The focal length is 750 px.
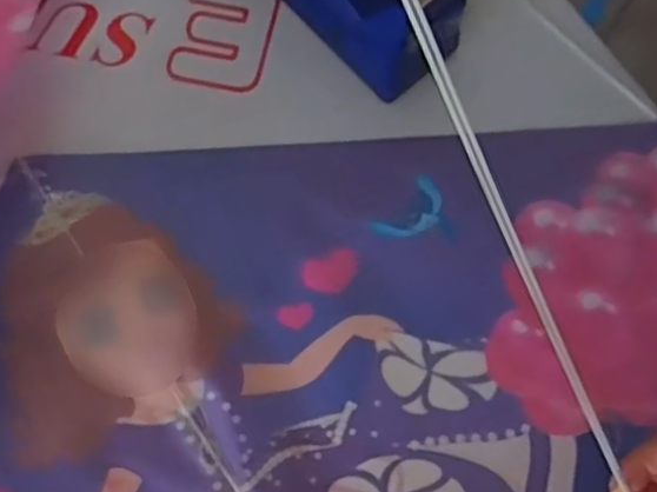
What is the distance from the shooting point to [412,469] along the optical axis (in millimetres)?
464

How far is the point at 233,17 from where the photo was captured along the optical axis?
0.551 meters

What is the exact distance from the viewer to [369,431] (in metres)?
0.470

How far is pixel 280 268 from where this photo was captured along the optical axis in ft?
1.640

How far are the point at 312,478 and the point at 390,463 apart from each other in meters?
0.049

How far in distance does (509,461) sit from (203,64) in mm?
341

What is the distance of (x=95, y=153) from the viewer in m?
0.524

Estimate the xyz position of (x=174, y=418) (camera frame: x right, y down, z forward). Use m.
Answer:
(-0.095, 0.107, 0.467)

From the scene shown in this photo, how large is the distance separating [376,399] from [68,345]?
20.0cm

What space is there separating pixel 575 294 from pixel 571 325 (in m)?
0.021

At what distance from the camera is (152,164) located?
20.10 inches

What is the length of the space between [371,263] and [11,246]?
23.9cm

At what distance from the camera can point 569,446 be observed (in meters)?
0.462

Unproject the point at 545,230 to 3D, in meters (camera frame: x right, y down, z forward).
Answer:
(0.147, -0.011, 0.507)

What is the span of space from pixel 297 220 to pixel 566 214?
0.602 ft

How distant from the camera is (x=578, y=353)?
490 millimetres

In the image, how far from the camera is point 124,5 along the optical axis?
1.807ft

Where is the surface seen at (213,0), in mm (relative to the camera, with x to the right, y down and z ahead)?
(-85, -182, 554)

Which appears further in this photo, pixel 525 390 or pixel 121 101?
pixel 121 101
